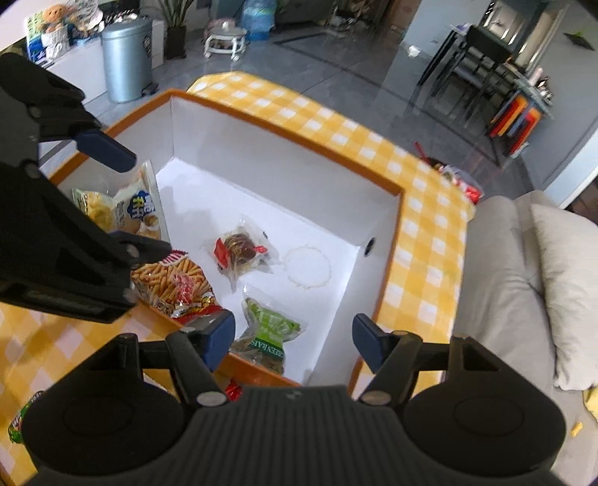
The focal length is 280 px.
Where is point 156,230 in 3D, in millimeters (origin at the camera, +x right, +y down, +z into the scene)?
(-145, -23, 269)

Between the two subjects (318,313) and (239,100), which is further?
(239,100)

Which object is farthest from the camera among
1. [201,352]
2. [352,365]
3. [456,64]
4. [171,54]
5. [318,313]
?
[456,64]

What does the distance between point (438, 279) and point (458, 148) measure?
5.610 ft

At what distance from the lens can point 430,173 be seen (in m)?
0.503

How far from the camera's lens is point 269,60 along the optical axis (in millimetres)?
1575

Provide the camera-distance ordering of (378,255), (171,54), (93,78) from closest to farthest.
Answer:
(378,255)
(93,78)
(171,54)

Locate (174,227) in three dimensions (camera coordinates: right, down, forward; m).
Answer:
(-0.140, -0.030, 0.305)

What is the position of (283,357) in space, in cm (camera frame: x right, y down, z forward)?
(-1.0, 9.4, 24.0)

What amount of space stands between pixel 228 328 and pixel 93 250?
68 millimetres

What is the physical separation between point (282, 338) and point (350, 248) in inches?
6.13

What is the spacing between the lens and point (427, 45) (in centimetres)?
297.8

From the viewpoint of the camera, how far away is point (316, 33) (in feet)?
7.533

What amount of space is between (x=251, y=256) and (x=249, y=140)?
0.127 metres

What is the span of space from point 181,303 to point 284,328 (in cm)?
9.3

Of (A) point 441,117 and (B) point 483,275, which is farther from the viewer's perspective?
(A) point 441,117

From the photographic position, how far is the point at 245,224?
1.017 ft

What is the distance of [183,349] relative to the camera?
79 mm

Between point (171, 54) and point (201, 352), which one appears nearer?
point (201, 352)

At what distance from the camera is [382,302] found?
0.186m

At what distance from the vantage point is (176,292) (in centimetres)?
21.6

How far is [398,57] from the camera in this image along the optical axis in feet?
8.479

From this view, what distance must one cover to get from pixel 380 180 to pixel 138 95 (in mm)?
1335
